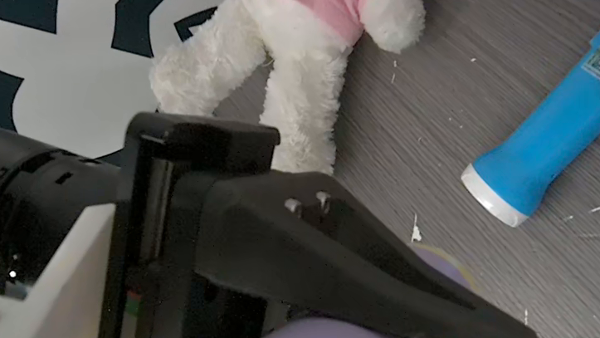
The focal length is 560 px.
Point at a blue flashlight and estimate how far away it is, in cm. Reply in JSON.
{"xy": [508, 179], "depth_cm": 34.5}
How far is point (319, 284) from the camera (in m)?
0.13
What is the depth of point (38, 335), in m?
0.10
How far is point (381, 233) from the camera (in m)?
0.17
